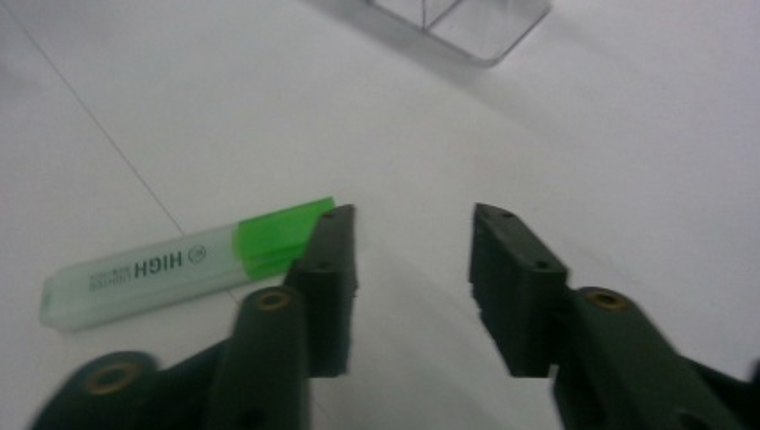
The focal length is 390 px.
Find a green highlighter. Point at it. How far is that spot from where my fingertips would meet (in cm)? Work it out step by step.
Where the fingertips would meet: at (410, 237), depth ≈ 11.2 cm
Green highlighter: at (101, 291), depth ≈ 14.9 cm
Forward = object depth - fingertip depth = 14.9 - 11.2 = 3.7 cm
Right of the fingertips ≈ -11.6 cm
Down from the fingertips ≈ 2.3 cm
Total distance = sqrt(forward^2 + right^2 + down^2) = sqrt(3.7^2 + (-11.6)^2 + 2.3^2) = 12.4 cm
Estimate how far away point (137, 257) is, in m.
0.153
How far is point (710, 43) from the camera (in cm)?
19.1
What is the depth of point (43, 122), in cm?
21.0
